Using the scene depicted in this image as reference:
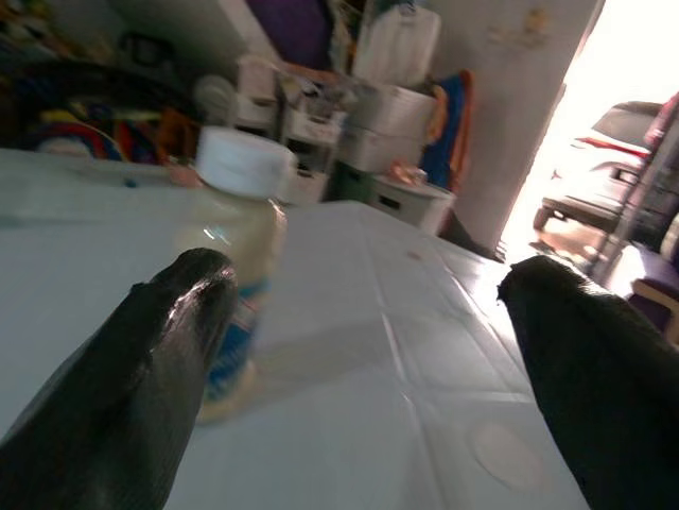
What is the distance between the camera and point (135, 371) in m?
0.060

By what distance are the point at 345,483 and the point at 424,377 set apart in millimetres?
121

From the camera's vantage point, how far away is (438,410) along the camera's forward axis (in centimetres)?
27.9

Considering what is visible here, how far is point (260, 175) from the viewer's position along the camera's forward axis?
181 mm

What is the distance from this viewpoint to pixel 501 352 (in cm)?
37.7

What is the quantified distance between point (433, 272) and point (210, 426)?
14.28 inches

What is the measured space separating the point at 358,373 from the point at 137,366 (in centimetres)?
24.6

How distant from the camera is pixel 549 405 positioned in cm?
8.2

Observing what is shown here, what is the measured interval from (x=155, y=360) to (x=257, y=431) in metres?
0.177

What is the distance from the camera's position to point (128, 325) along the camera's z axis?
6.8 centimetres

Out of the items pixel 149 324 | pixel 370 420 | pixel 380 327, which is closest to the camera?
pixel 149 324

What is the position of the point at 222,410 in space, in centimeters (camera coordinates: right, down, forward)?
(-6.1, 8.5, 22.5)

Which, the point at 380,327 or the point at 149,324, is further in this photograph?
the point at 380,327

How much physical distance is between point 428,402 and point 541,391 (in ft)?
0.701

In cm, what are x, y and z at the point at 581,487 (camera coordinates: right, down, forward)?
(4.2, 4.1, 7.4)

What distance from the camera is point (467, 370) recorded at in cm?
33.6

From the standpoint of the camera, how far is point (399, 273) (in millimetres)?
490

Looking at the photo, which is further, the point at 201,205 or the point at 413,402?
the point at 413,402

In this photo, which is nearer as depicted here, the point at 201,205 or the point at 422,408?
the point at 201,205

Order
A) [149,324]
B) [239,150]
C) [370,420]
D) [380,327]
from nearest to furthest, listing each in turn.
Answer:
1. [149,324]
2. [239,150]
3. [370,420]
4. [380,327]

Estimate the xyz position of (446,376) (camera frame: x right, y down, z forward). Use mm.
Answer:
(80, 95, 319)

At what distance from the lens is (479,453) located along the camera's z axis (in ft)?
0.827
